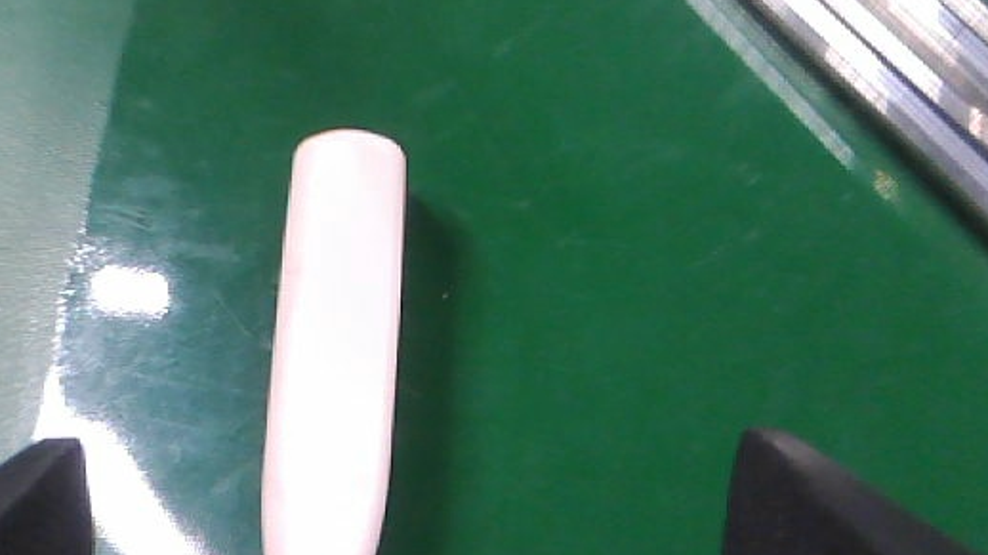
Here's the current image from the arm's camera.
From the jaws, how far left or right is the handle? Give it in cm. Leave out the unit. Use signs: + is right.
-1.9
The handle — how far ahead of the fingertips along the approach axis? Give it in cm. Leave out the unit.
17.5
